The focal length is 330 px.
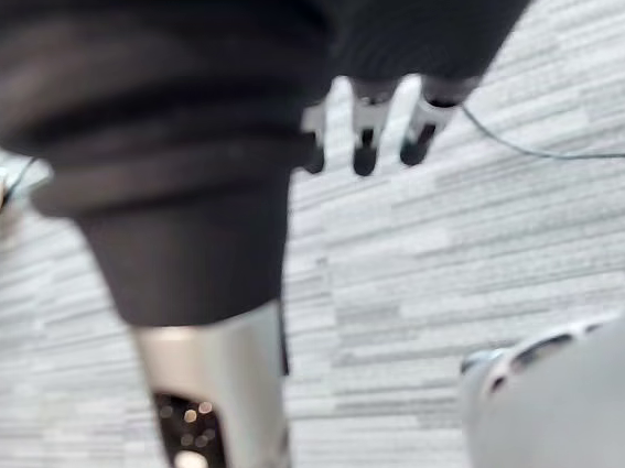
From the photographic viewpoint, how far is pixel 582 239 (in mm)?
461

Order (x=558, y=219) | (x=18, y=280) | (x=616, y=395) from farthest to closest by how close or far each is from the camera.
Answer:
(x=18, y=280)
(x=558, y=219)
(x=616, y=395)

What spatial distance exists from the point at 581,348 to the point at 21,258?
1373 mm

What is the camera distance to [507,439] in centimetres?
15.6

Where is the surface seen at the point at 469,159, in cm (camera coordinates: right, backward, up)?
(26.0, -55.6, 12.5)

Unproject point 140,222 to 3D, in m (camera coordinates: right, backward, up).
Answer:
(-0.022, -0.042, 0.001)

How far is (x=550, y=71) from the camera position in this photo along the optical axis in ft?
1.769

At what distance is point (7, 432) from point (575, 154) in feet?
4.765

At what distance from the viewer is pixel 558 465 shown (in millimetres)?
125

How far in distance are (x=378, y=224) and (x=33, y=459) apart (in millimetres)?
1048

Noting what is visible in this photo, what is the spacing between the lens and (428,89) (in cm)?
11.4

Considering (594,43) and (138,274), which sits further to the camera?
(594,43)

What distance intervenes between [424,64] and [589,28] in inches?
26.21

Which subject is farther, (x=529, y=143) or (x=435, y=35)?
(x=529, y=143)

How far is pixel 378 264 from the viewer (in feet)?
1.886

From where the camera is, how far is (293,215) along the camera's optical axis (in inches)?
26.71

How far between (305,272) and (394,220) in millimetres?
191

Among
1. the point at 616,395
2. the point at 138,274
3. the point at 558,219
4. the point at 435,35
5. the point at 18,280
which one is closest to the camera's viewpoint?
the point at 138,274

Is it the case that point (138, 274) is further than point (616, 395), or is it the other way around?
point (616, 395)

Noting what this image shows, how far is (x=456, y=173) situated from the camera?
0.560m

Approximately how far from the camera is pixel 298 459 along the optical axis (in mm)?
558

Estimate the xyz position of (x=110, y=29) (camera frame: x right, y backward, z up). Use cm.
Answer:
(-2.2, -3.7, 2.2)

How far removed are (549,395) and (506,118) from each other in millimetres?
523
